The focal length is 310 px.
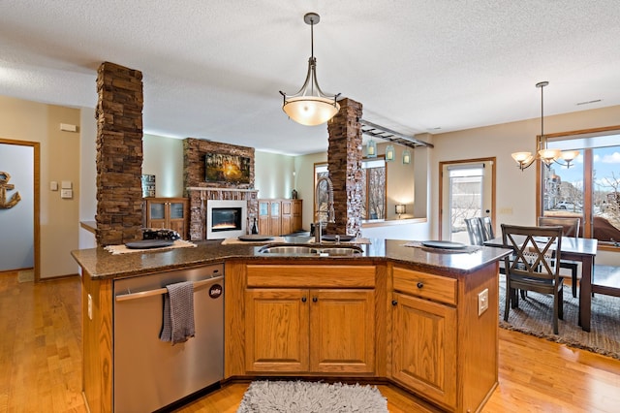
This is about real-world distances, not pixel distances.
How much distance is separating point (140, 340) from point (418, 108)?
435 cm

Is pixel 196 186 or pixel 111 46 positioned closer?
pixel 111 46

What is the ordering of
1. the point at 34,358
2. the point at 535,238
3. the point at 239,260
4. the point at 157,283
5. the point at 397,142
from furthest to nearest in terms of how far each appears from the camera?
the point at 397,142 > the point at 535,238 > the point at 34,358 > the point at 239,260 > the point at 157,283

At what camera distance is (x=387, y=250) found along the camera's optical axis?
222 centimetres

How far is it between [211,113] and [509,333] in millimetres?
4814

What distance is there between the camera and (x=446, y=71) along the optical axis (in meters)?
3.23

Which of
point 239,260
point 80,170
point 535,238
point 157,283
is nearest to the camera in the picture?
point 157,283

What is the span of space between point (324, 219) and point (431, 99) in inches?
87.5

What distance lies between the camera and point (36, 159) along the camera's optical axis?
4.46m

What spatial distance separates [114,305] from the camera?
1576 mm

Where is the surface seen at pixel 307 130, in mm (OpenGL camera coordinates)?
(-47, 1477, -6047)

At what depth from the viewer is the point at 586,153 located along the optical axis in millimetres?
4645

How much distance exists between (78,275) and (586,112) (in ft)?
26.7

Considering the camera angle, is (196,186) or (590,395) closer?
(590,395)

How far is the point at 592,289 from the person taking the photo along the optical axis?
287cm

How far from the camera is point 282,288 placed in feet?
6.65

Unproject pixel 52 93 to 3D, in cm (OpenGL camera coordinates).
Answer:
(-331, 145, -401)

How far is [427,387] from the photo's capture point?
1827mm

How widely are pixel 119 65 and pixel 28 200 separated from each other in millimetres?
4280

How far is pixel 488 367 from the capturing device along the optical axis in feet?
6.48

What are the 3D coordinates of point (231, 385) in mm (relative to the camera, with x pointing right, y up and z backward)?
(-531, -1202, -2094)

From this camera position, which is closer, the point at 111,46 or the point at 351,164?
the point at 111,46

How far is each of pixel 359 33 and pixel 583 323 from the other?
3298mm
